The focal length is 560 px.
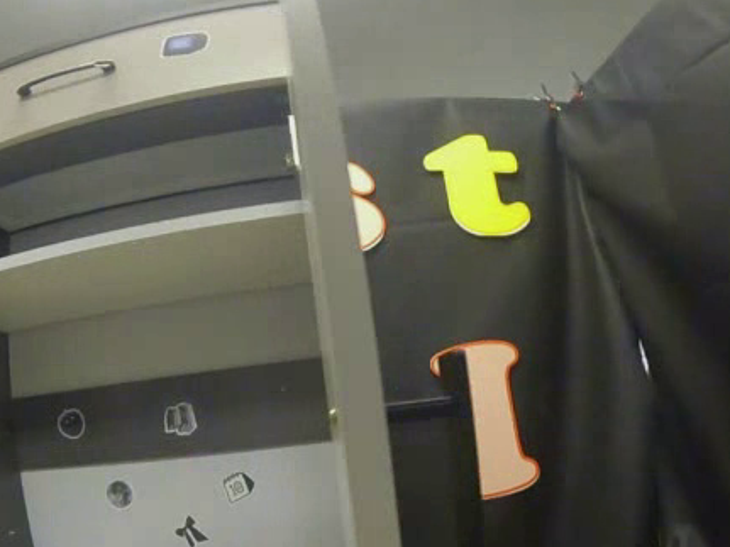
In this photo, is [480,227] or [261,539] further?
[480,227]

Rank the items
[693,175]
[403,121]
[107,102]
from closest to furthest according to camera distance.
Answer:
[107,102] → [693,175] → [403,121]

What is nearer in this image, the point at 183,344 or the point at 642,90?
the point at 183,344

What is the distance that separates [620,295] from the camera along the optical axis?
1.003 metres

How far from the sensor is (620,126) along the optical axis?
0.982m

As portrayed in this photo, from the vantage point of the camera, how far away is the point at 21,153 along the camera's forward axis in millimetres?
513

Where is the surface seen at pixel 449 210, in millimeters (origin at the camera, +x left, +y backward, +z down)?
(-170, -1092, -149)

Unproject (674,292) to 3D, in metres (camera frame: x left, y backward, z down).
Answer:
(-0.536, -0.844, 0.001)

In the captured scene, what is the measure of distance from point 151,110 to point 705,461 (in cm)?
97.5

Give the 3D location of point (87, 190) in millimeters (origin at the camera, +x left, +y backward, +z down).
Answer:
(367, -672, -150)

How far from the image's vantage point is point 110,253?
0.448m

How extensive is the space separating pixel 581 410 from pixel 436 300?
36.5cm

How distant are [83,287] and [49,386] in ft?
0.697

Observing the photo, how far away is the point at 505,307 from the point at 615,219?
1.032 ft

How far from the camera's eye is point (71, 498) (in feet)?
1.876

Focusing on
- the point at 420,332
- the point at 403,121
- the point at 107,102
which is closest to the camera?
the point at 107,102

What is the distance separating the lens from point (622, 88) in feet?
3.173

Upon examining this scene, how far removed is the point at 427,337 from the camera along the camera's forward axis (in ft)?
3.139

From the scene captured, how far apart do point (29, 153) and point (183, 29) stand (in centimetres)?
22.7

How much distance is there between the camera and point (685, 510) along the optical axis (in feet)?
2.541

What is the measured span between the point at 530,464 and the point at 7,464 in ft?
2.833

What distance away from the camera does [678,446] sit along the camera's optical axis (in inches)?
32.31

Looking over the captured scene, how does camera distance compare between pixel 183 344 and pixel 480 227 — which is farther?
pixel 480 227
